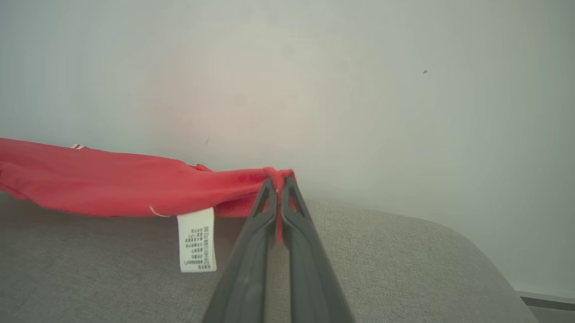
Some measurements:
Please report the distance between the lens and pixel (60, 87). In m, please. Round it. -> 0.45 m from the camera.
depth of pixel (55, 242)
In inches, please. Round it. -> 8 in from the camera.
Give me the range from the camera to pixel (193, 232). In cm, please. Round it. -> Estimated at 12 cm.
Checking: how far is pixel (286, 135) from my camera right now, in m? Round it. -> Depth: 0.44 m.
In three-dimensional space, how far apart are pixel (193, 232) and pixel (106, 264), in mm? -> The distance is about 149 mm.
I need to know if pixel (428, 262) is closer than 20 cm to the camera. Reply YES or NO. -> NO
